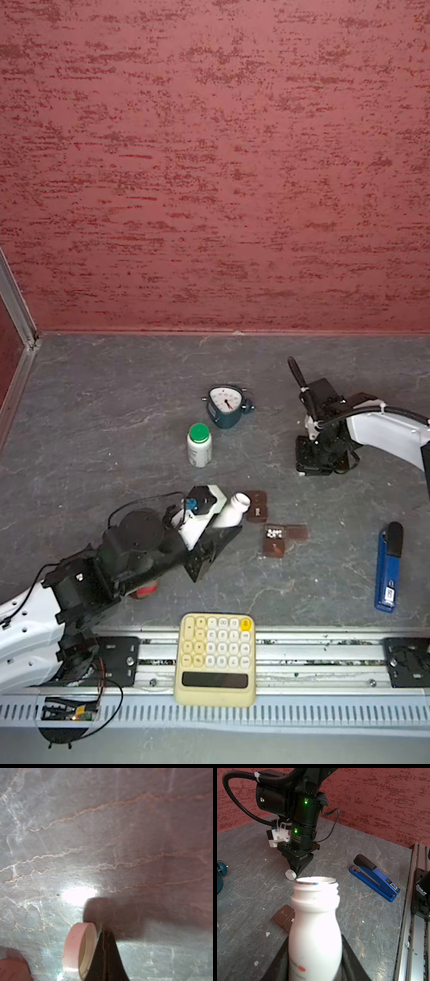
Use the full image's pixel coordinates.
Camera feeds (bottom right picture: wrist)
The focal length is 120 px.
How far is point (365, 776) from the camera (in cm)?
55.2
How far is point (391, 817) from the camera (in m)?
0.574
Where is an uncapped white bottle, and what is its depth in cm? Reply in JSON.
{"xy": [314, 908], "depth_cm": 6.2}
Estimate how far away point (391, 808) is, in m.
0.557
